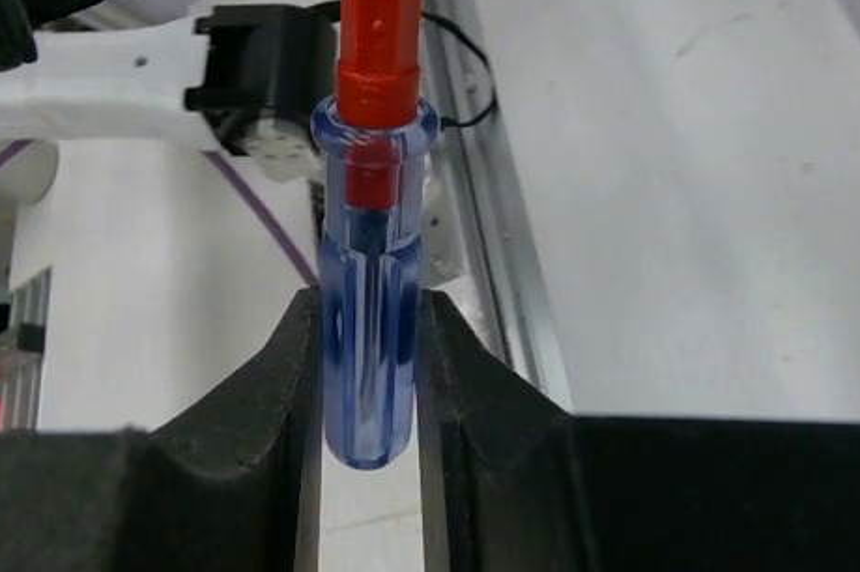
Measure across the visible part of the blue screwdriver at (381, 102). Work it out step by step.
Actual size ≈ 1.7 cm
Opposite edges: (322, 102), (427, 102)
Size in pixels = 427 − 322 = 105 px
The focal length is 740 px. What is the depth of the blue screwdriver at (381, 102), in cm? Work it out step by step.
Distance = focal length × actual size / size in pixels = 740 × 1.7 / 105 = 12.0 cm
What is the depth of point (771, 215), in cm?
35.3
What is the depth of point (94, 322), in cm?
71.5
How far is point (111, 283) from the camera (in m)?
0.717
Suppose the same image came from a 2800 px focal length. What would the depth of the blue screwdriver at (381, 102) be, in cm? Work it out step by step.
Distance = focal length × actual size / size in pixels = 2800 × 1.7 / 105 = 45.3 cm
